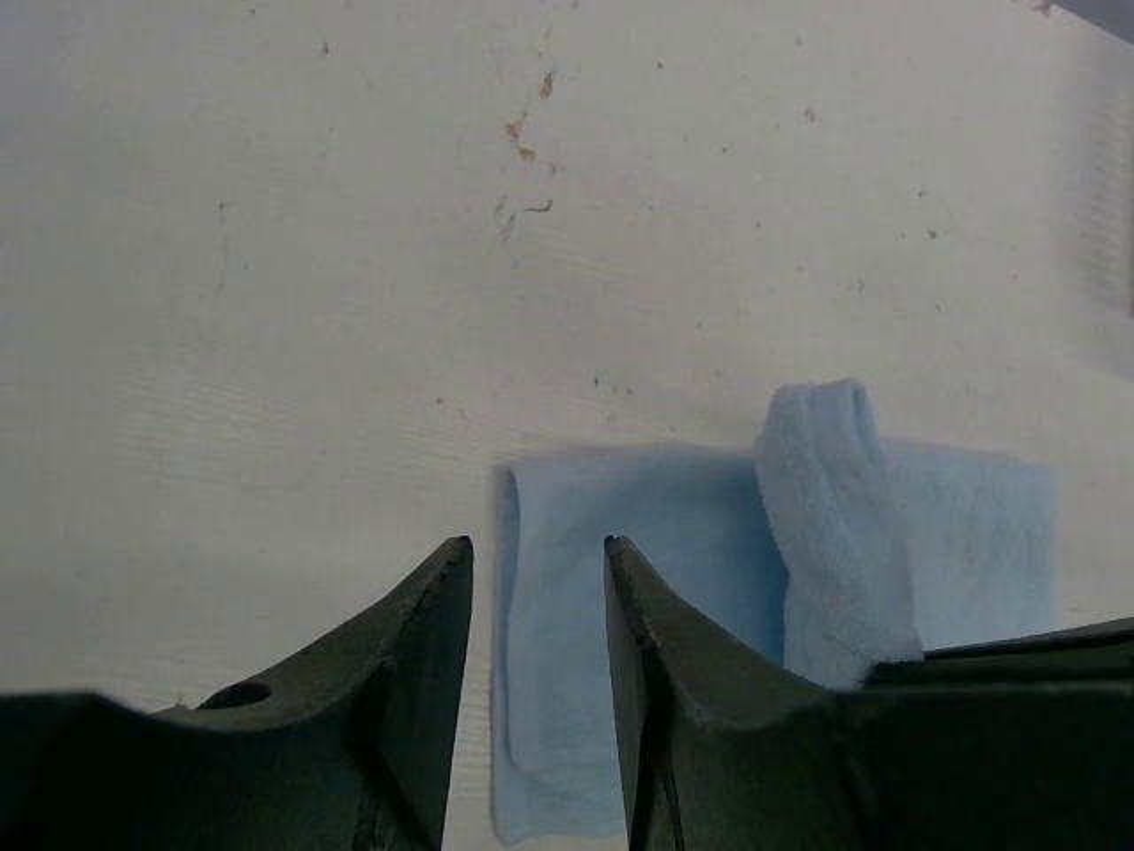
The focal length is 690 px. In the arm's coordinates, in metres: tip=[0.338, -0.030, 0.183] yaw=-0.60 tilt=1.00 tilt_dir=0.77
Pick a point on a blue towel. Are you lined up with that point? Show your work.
Blue towel: at (924, 536)
Spot straight below the gripper: (438, 531)
Offset right in the picture ≈ 0.280 m
Offset up in the picture ≈ -0.004 m
Picture right, in the arm's axes = (cos(yaw), sin(yaw)) = (cos(-0.60), sin(-0.60)) = (0.825, -0.565)
Picture up, in the arm's axes = (-sin(yaw), cos(yaw)) = (0.565, 0.825)
Move = offset right × picture right + offset up × picture up = 0.280 × (0.825, -0.565) + (-0.004) × (0.565, 0.825) = (0.229, -0.162) m
Target = tip + move = (0.338, -0.030) + (0.229, -0.162) = (0.567, -0.192) m
Distance to move = √(0.229² + (-0.162)²) = 0.281 m
Lined up (within 0.02 m)? 0.281 ≥ 0.02, so no
